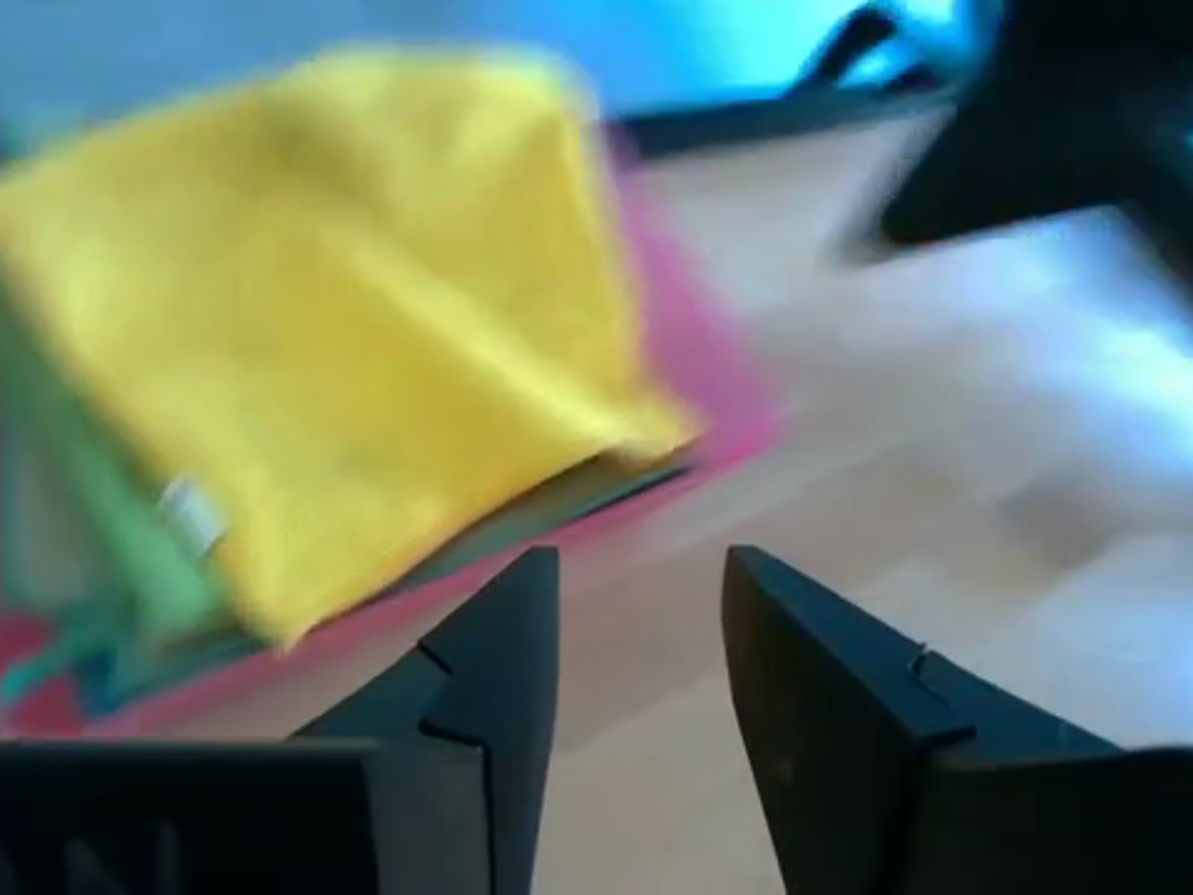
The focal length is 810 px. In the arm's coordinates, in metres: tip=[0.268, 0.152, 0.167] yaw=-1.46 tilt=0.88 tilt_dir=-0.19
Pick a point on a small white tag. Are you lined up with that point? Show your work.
Small white tag: pixel (187, 505)
Where the gripper would land if lowered straight down: (407, 759)
Gap right in the picture ~ -0.073 m
Gap up in the picture ~ 0.050 m
Picture right, in the arm's axes = (cos(yaw), sin(yaw)) = (cos(-1.46), sin(-1.46)) = (0.111, -0.994)
Picture up, in the arm's axes = (-sin(yaw), cos(yaw)) = (0.994, 0.111)
Move = gap right * picture right + gap up * picture up = -0.073 * (0.111, -0.994) + 0.050 * (0.994, 0.111) = (0.042, 0.078) m
Target = tip + move = (0.268, 0.152) + (0.042, 0.078) = (0.310, 0.230) m
Distance to move = sqrt(0.042**2 + 0.078**2) = 0.089 m
Lined up (within 0.02 m)? 0.089 >= 0.02, so no
